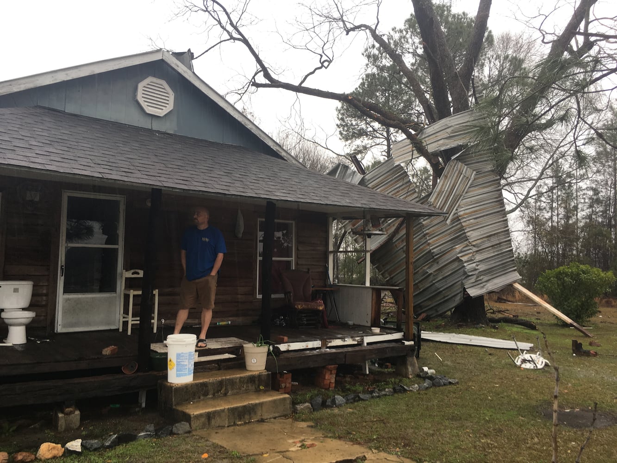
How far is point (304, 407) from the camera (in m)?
5.64
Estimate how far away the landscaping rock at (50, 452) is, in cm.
407.8
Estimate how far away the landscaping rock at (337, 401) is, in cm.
595.3
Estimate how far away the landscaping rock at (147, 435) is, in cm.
456.2
